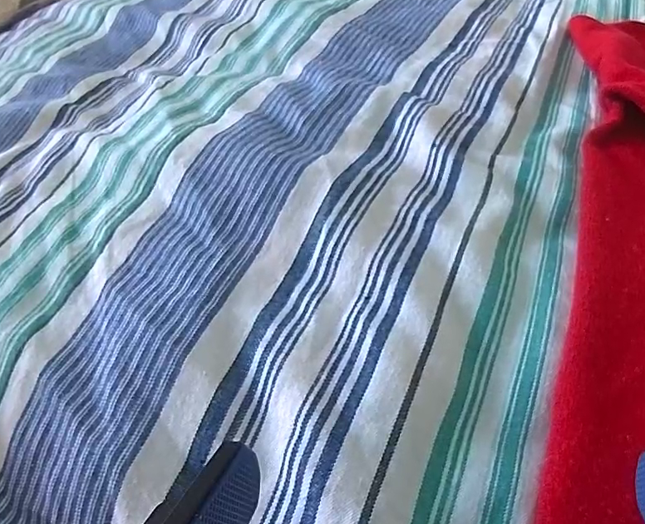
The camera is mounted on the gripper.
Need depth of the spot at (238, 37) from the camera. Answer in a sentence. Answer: The camera sees the spot at (238, 37) at a depth of 31.8 centimetres.
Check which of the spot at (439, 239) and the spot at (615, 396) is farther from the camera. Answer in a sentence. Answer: Measured from the camera, the farther of the spot at (439, 239) and the spot at (615, 396) is the spot at (439, 239).
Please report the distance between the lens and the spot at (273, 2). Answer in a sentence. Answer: Relative to the camera, the spot at (273, 2) sits at a depth of 35.2 centimetres.
